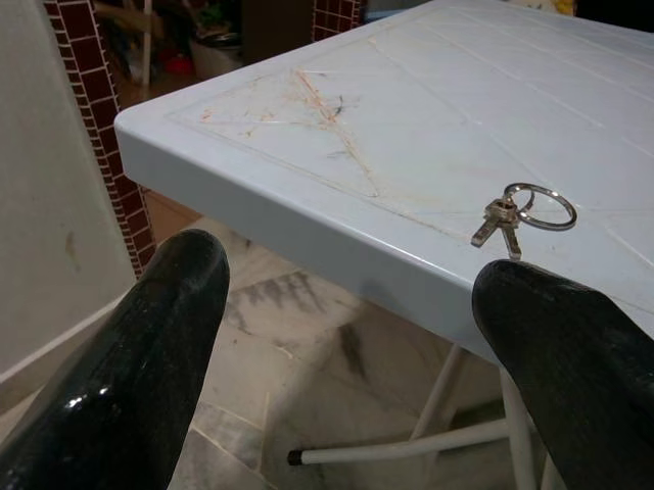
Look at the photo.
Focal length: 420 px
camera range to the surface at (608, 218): 24.7 centimeters
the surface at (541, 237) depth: 22.6 centimeters
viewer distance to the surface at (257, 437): 84.5 centimeters
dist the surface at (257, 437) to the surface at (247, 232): 71.5 centimeters
